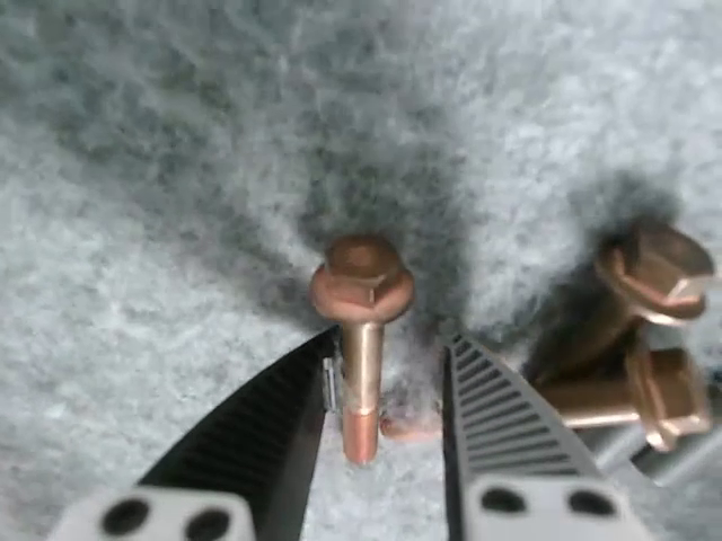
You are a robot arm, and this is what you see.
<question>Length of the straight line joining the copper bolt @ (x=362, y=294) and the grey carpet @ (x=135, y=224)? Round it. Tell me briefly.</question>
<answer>About 5 centimeters apart.</answer>
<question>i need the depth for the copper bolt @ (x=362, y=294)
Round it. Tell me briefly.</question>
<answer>I'd estimate 10 centimeters.</answer>
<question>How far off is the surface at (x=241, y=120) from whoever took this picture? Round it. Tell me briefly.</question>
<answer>Somewhere near 10 centimeters.</answer>
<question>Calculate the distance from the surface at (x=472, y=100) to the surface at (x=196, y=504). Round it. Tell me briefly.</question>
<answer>Just about 8 centimeters.</answer>
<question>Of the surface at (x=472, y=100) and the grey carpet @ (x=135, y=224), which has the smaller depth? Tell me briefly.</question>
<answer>The nearer one is the surface at (x=472, y=100).</answer>
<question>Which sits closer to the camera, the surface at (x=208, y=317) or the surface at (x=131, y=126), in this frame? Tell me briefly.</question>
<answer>Going with the surface at (x=131, y=126).</answer>
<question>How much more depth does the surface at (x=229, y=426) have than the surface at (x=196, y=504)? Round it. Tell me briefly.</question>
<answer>Depth difference is 2 centimeters.</answer>
